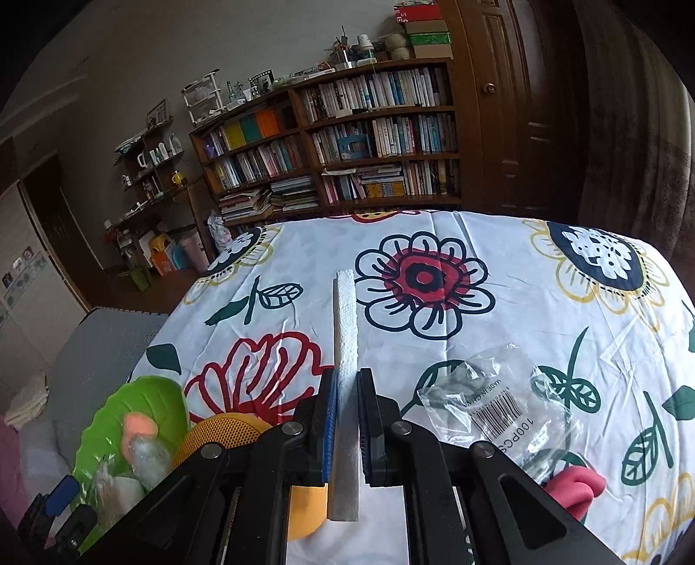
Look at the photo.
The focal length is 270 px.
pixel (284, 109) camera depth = 1.171m.
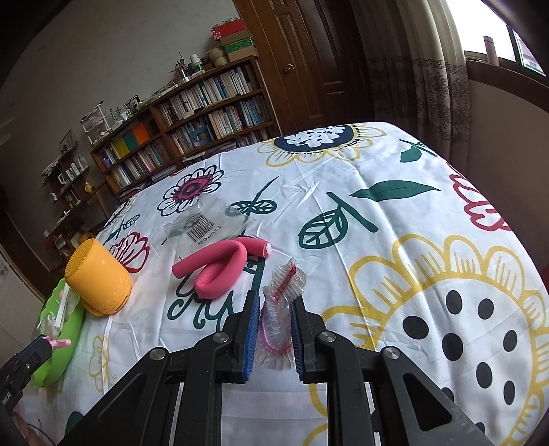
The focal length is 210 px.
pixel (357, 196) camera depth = 0.217m.
